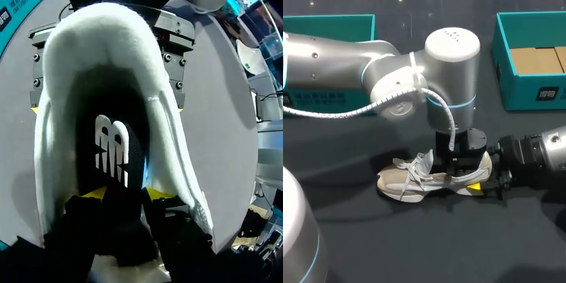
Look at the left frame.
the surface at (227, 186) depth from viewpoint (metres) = 0.188
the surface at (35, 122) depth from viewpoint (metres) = 0.114
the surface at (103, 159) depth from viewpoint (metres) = 0.103
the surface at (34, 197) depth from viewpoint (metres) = 0.110
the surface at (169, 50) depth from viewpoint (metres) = 0.078
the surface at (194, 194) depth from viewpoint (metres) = 0.067
